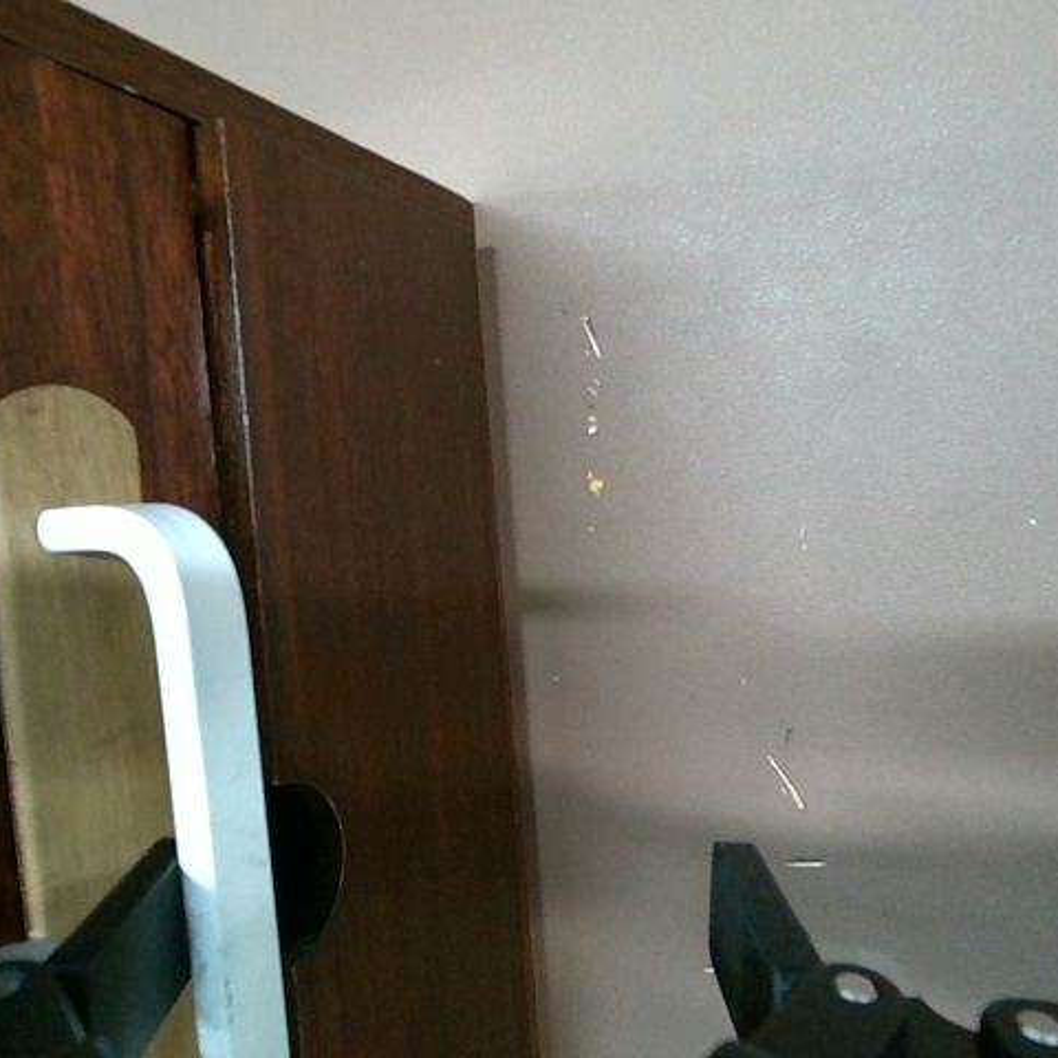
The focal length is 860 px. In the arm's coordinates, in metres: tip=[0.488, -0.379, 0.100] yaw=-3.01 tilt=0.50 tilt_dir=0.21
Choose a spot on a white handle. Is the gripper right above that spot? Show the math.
White handle: at (184, 567)
Spot straight below the gripper: (655, 700)
Gap right in the image ~ -0.023 m
Gap up in the image ~ 0.063 m
Image right, in the arm's axes = (cos(yaw), sin(yaw)) = (cos(-3.01), sin(-3.01)) = (-0.991, -0.131)
Image up, in the arm's axes = (-sin(yaw), cos(yaw)) = (0.131, -0.991)
Move = gap right * image right + gap up * image up = -0.023 * (-0.991, -0.131) + 0.063 * (0.131, -0.991) = (0.031, -0.059) m
Target = tip + move = (0.488, -0.379) + (0.031, -0.059) = (0.519, -0.438) m
Length of the move = sqrt(0.031**2 + (-0.059)**2) = 0.067 m
Lined up (within 0.02 m)? 0.067 >= 0.02, so no
